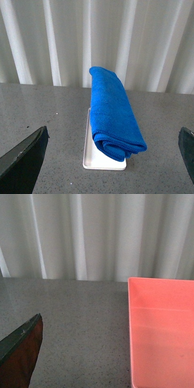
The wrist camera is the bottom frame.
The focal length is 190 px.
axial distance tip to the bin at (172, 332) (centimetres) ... 27
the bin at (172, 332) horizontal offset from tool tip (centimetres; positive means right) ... +17
